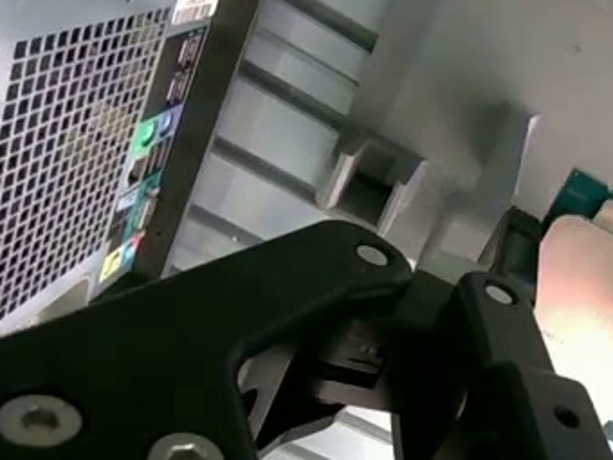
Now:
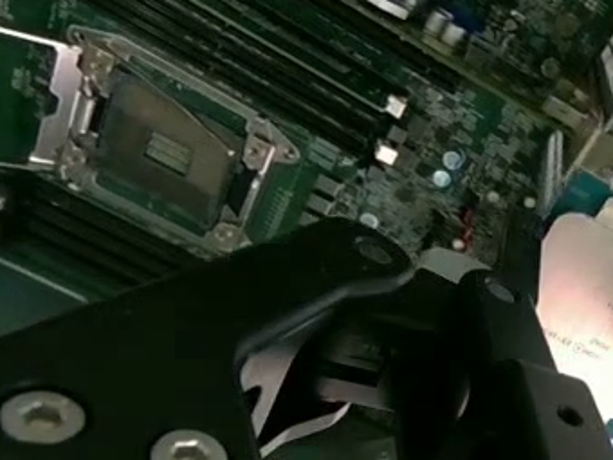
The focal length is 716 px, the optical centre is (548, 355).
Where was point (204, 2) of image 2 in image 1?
out of view
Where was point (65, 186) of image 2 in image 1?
out of view
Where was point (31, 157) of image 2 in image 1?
out of view
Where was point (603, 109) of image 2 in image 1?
out of view
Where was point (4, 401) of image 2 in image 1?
on the gripper
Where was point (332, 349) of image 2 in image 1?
on the gripper
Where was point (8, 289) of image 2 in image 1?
out of view
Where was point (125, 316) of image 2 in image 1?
on the gripper
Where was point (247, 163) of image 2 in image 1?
out of view
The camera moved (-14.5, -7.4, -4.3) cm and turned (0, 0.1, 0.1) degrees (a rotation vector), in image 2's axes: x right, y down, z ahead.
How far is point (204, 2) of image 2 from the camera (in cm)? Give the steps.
Match in image 1: out of view, so can't triangulate
Depth by eye ≈ 28.9 cm
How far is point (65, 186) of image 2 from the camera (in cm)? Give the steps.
Match in image 1: out of view, so can't triangulate
Depth by eye ≈ 33.1 cm
